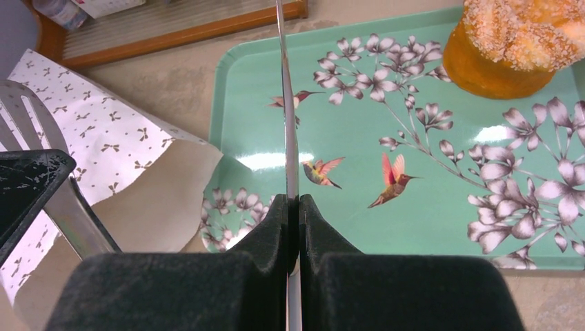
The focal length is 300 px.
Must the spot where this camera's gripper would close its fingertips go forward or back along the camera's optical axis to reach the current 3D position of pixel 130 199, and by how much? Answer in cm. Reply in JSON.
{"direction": "forward", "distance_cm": 14.7}

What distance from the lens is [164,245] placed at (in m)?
0.378

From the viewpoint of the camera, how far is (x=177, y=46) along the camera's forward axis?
1.610ft

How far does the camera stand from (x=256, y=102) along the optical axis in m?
0.419

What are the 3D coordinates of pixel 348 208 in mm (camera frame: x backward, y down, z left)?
(-349, 46, -59)

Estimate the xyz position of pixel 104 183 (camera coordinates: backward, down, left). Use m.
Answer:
(-0.282, 0.014, 0.185)

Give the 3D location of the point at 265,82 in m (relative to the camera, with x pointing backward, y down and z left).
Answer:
(-0.423, -0.123, 0.047)

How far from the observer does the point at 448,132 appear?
34.0 cm

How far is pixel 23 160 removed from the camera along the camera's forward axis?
13.9 centimetres

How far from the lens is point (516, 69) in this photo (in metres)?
0.277

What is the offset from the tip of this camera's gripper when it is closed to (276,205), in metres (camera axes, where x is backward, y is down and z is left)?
(0.023, 0.000, 0.007)

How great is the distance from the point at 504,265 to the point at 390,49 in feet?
0.918

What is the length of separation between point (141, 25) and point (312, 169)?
41.5cm

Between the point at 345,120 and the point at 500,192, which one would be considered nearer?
the point at 500,192

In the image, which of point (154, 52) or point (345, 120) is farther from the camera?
point (154, 52)

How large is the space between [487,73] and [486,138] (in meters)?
0.070

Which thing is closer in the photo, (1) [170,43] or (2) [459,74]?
(2) [459,74]

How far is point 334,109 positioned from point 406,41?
12.9 centimetres

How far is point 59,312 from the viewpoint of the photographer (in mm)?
31

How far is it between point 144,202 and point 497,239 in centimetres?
36.8

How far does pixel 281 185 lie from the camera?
14.87 inches

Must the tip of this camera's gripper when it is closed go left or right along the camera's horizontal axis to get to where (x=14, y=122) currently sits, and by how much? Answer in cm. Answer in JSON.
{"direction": "left", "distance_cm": 15.1}

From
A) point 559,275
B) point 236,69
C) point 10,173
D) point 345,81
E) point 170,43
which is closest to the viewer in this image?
point 10,173

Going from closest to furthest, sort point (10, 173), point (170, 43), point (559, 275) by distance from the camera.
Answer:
point (10, 173), point (559, 275), point (170, 43)

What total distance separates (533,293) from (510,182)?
0.362 feet

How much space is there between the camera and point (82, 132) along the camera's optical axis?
0.320 m

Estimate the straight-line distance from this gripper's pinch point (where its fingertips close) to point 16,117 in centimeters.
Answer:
15.7
